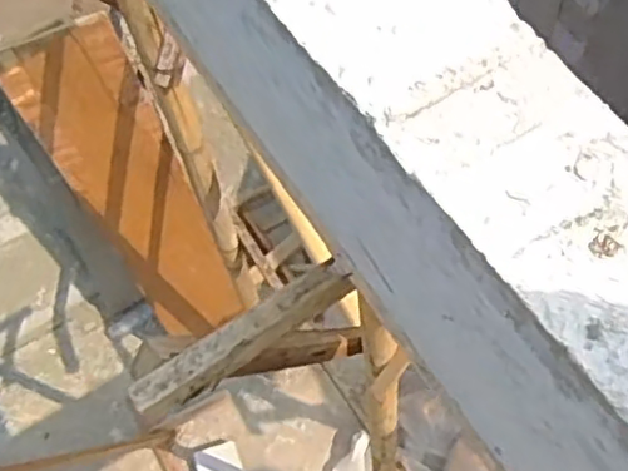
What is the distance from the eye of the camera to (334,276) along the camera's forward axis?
3.199ft

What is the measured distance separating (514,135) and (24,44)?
242.8 centimetres

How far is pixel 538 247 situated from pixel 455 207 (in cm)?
6.0

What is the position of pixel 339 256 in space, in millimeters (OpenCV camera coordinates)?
(30, 25, 951)

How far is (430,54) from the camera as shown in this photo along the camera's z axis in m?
0.581

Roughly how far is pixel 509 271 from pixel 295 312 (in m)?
0.488

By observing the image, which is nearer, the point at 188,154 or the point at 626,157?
the point at 626,157

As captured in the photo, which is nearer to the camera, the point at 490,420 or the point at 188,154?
the point at 490,420

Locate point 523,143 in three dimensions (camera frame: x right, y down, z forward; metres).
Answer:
(0.147, -0.065, 0.550)

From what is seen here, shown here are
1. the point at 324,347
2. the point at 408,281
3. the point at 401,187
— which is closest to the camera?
the point at 401,187

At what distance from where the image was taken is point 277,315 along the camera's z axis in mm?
959

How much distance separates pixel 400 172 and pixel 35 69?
245.2 centimetres

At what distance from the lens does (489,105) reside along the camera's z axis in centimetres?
56.4

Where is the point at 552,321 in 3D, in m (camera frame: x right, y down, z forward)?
(0.149, 0.054, 0.489)

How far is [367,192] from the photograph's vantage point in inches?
26.46

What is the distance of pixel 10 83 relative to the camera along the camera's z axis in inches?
107.25

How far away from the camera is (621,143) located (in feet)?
1.771

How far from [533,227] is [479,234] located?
37 millimetres

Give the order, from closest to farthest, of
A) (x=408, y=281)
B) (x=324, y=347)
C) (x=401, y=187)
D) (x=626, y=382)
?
(x=626, y=382) < (x=401, y=187) < (x=408, y=281) < (x=324, y=347)

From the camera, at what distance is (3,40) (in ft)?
8.615

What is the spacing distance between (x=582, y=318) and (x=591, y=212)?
0.080m

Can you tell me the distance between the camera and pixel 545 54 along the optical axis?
0.577 m

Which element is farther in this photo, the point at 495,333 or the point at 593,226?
the point at 495,333
